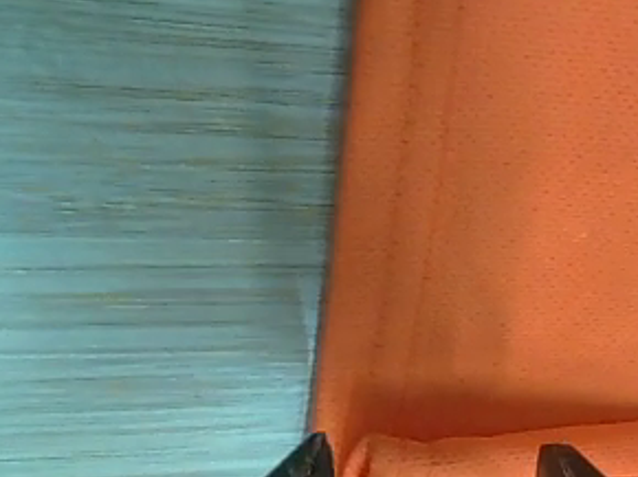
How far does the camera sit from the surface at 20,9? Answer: Roughly 13.7 centimeters.
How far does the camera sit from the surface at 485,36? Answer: Roughly 14.4 centimeters.
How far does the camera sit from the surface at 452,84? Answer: Roughly 14.7 centimeters.
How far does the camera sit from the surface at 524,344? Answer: Roughly 16.6 centimeters.
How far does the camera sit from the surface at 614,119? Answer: Roughly 15.3 centimeters.
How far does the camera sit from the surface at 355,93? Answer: Roughly 14.6 centimeters.
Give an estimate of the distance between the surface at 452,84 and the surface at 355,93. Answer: Roughly 1.6 centimeters.
